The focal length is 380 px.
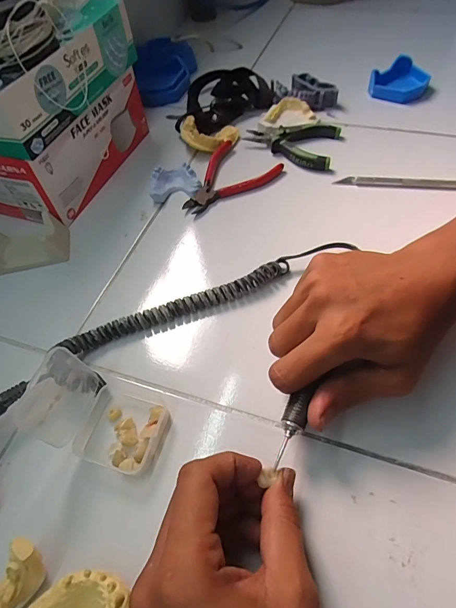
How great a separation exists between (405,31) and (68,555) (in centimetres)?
108.5

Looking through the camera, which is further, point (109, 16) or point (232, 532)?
point (109, 16)

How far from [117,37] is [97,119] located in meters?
0.087

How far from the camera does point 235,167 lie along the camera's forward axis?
1.586ft

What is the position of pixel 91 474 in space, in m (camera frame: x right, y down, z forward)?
(-0.097, 0.121, 0.271)

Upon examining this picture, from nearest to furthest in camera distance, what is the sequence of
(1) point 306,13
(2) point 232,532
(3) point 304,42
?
(2) point 232,532 → (1) point 306,13 → (3) point 304,42

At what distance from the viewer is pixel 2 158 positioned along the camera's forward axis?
352 millimetres

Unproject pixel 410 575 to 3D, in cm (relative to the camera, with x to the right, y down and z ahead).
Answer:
(10.6, 15.8, 22.2)

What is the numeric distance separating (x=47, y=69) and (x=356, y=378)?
1.183 feet

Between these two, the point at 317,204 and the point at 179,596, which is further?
the point at 317,204

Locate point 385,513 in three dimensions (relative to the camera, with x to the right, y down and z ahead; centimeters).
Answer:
(10.0, 13.3, 24.1)

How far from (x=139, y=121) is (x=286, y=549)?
19.18 inches

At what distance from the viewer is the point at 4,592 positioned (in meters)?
0.218

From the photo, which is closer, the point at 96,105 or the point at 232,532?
the point at 232,532

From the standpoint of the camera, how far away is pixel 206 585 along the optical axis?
166 millimetres

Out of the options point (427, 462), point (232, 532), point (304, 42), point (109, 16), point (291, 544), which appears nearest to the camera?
point (291, 544)

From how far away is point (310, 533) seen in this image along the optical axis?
0.239 m

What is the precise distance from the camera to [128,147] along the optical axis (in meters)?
0.470

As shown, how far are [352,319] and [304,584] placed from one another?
140mm

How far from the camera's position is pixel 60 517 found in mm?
258

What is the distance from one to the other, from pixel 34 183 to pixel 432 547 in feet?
1.417

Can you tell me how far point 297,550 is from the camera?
197 mm

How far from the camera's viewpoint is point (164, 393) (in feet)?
0.989
